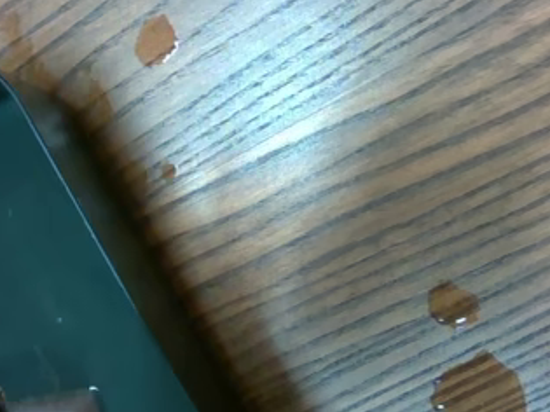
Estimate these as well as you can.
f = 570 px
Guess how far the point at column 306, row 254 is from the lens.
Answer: 17.7 cm.
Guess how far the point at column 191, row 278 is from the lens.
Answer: 18.2 cm.
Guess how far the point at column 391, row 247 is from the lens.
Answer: 17.3 cm.
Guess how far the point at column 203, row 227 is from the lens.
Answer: 17.9 cm.
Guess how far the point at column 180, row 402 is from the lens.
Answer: 18.5 cm.
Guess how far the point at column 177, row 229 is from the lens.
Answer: 18.1 cm.
